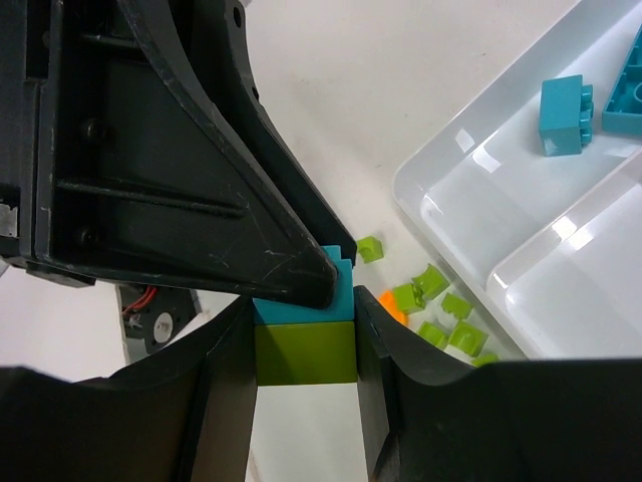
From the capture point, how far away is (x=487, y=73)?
28.2 centimetres

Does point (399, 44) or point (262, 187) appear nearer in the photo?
point (262, 187)

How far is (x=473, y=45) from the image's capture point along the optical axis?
0.295 meters

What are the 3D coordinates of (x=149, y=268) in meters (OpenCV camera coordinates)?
(-0.050, 0.007, 0.114)

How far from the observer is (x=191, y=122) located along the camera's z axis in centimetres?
11.1

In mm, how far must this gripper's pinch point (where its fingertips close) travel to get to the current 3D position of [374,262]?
147

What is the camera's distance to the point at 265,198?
11.2 cm

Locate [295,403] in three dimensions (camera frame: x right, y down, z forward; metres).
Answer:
(-0.020, 0.118, 0.293)

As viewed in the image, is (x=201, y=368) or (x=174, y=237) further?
(x=174, y=237)

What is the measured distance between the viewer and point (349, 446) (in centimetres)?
25.9

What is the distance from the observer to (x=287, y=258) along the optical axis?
115 millimetres

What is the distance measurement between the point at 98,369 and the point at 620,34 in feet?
1.855

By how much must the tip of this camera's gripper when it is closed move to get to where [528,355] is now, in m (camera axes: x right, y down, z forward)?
(0.113, 0.040, 0.058)

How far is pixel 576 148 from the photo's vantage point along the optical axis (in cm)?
22.2

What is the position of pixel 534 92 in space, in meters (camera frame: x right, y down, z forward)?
(0.136, -0.097, 0.252)

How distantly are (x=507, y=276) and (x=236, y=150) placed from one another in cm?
17.0

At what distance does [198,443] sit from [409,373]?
3.9 cm

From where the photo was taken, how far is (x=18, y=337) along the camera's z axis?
2.060ft

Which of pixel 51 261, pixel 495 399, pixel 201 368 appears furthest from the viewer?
pixel 51 261

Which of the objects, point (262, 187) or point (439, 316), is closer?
point (262, 187)

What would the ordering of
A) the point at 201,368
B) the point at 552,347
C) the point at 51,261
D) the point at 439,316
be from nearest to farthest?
the point at 201,368 < the point at 51,261 < the point at 552,347 < the point at 439,316

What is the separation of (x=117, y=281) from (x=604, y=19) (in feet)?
0.956

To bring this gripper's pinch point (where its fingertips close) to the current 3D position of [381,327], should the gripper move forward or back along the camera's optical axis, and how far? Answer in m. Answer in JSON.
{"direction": "back", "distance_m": 0.048}

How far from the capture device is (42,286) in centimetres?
63.4

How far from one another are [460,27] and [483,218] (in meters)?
0.163

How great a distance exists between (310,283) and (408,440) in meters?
0.061

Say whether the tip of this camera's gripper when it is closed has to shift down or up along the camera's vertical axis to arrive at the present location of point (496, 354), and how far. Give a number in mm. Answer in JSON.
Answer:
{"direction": "down", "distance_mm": 44}
